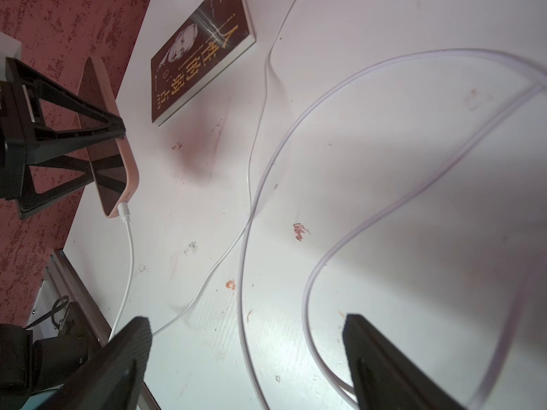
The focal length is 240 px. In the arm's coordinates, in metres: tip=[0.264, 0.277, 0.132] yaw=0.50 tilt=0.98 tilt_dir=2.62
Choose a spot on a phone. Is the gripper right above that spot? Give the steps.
Phone: at (111, 154)
Going straight down, the gripper lands at: (338, 307)
Gap right in the picture ~ -0.161 m
Gap up in the picture ~ 0.123 m
Picture right, in the arm's axes = (cos(yaw), sin(yaw)) = (cos(0.50), sin(0.50)) = (0.878, 0.479)
Picture up, in the arm's axes = (-sin(yaw), cos(yaw)) = (-0.479, 0.878)
Move = gap right * picture right + gap up * picture up = -0.161 * (0.878, 0.479) + 0.123 * (-0.479, 0.878) = (-0.200, 0.031) m
New position = tip + move = (0.264, 0.277) + (-0.200, 0.031) = (0.064, 0.308) m
Length of the move = sqrt((-0.200)**2 + 0.031**2) = 0.202 m
Lined up (within 0.02 m)? 0.202 >= 0.02, so no
